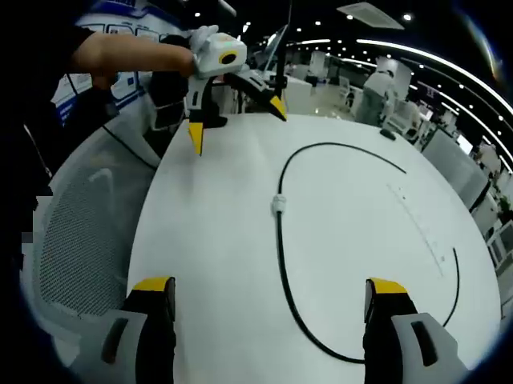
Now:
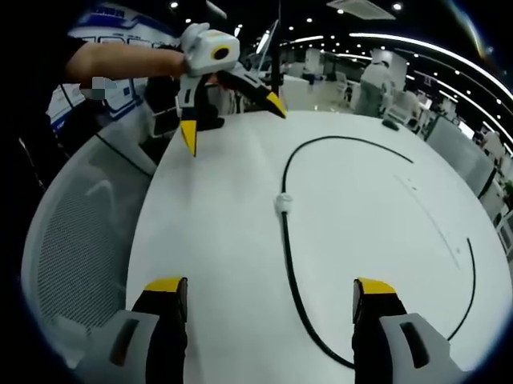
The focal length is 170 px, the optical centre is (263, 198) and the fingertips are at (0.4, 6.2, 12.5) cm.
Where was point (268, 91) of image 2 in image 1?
[272, 94]
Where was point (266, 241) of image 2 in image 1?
[261, 238]
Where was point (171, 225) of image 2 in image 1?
[172, 222]
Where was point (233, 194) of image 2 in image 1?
[233, 193]
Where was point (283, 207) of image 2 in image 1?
[278, 207]
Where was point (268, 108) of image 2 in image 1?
[270, 110]
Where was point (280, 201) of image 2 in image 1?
[275, 201]
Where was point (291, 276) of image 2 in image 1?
[283, 274]
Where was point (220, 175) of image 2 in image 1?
[222, 174]
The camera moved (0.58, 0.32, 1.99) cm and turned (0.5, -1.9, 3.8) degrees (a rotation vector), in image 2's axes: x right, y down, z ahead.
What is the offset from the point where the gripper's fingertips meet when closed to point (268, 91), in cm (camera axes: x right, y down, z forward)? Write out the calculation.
In image 1: (272, 94)
Lens distortion: too large to triangulate
Depth by eye ~ 24.2 cm
Right of the camera ~ 0.9 cm
Down from the camera ~ -17.8 cm
From the fingertips = (right, down, depth) - fingertips = (0.9, -17.8, 24.2) - (0.4, 6.2, 12.5) = (0.5, -24.0, 11.7) cm
Between the fingers? no
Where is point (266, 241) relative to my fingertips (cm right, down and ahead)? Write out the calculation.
In image 1: (261, 238)
Lens distortion: small
Without the rotation = (261, 238) rotated by (-0.5, 1.9, -3.8) degrees = (269, 239)
Parallax in x = 269 - 266 = 3 px, too small to triangulate
Depth by eye ~ 22.2 cm
Right of the camera = (x - centre x) * depth / focal length = (266 - 263) * 22.2 / 170 = 0.4 cm
Down from the camera = (y - centre y) * depth / focal length = (241 - 198) * 22.2 / 170 = 5.6 cm
From the fingertips = (right, down, depth) - fingertips = (0.4, 5.6, 22.2) - (0.4, 6.2, 12.5) = (0.0, -0.6, 9.7) cm
Between the fingers? no
